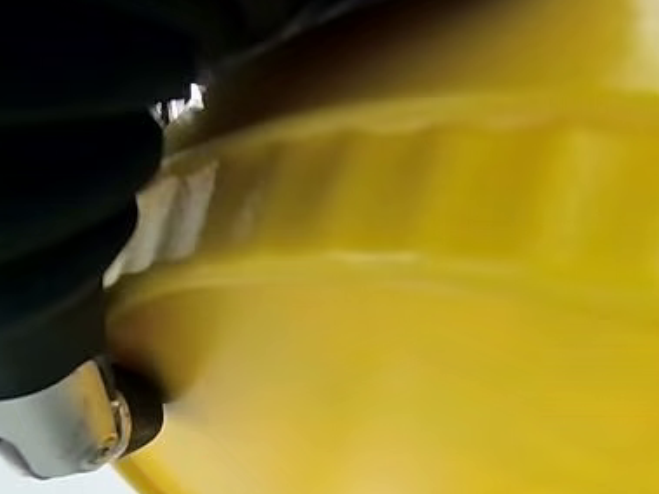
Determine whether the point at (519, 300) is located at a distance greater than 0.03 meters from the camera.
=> Yes.
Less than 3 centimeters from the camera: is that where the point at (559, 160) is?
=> No.
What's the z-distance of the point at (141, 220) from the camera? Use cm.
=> 8.6 centimeters.
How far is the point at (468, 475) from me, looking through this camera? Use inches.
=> 4.2 inches.
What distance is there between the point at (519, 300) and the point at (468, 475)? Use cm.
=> 6.5 centimeters.
